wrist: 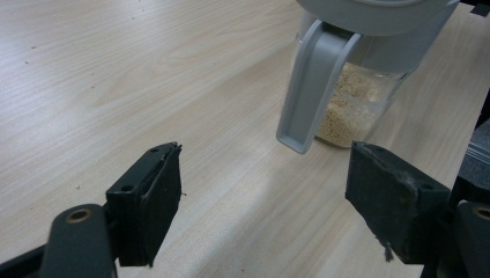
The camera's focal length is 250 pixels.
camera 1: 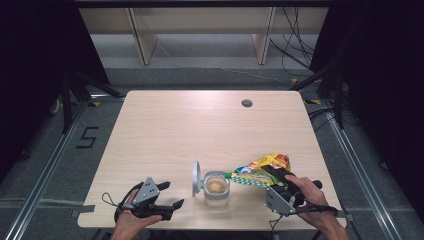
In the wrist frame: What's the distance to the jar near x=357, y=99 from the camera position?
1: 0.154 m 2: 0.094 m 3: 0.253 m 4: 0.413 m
1
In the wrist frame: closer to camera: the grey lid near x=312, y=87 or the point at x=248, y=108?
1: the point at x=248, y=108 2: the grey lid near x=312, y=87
2
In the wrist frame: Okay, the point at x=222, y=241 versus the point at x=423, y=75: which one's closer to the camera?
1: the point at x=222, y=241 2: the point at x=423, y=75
1
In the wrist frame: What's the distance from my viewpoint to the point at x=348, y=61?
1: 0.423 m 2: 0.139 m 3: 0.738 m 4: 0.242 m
2
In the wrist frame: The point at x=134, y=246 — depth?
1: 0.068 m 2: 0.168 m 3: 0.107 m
1
